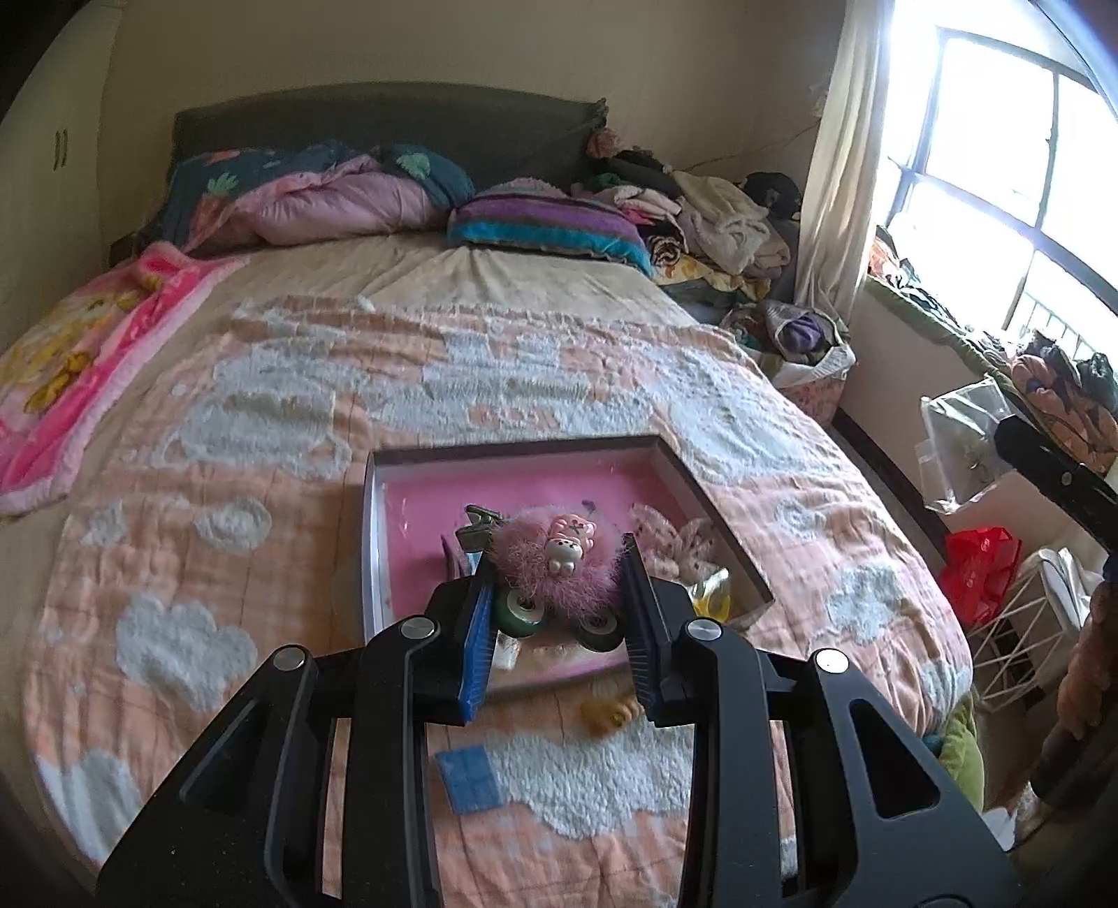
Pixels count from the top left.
1. Express the location of the pink fluffy clip relative to the camera as a 3D vector in centimeters, with the axes being x forward, y left, z up.
(9.8, 0.0, -2.6)
